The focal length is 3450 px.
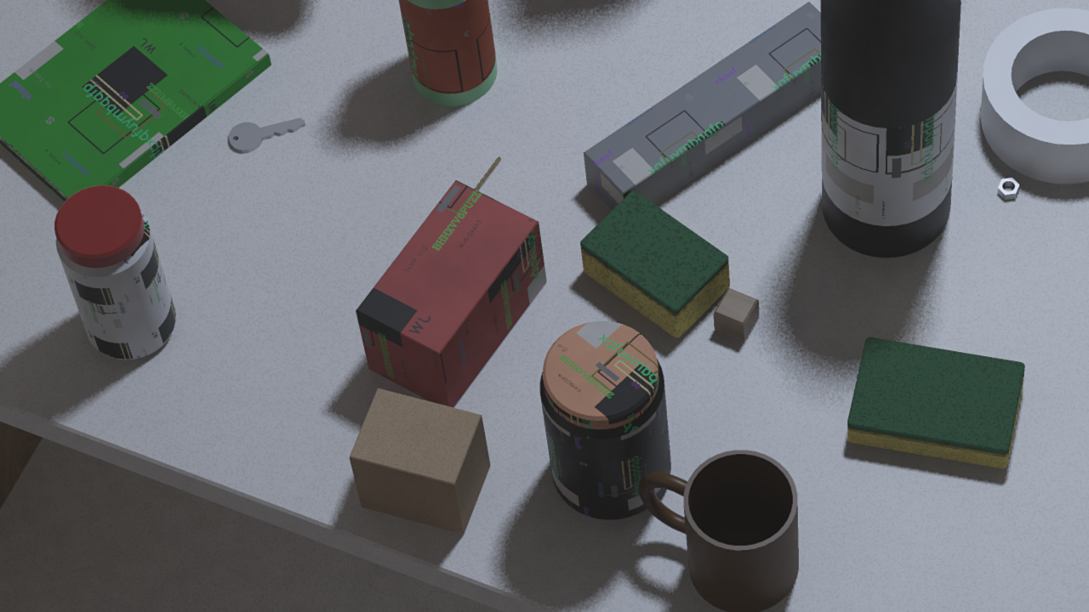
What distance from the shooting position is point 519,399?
2.301 m

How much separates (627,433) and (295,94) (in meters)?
0.438

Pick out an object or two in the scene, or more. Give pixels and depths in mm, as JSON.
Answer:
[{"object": "key", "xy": [256, 134], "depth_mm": 2426}, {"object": "block", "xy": [736, 314], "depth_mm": 2297}]

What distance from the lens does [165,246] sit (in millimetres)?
2386

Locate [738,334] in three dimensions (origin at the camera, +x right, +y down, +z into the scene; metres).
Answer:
(0.130, 0.019, 2.306)

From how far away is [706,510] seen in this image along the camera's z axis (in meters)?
2.212

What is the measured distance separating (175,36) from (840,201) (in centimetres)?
50.2

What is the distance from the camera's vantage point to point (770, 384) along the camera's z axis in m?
2.293

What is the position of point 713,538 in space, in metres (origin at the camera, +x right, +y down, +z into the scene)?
(0.109, 0.151, 2.231)

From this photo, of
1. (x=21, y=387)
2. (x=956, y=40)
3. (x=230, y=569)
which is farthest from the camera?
(x=230, y=569)

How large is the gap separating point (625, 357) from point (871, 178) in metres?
0.225

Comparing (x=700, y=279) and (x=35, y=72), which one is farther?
(x=35, y=72)

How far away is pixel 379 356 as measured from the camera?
2294mm

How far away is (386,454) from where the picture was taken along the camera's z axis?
2.207 m

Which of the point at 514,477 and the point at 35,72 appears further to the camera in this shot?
the point at 35,72

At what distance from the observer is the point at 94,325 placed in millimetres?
2302

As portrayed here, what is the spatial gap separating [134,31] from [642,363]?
20.77 inches

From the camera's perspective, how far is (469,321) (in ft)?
7.398
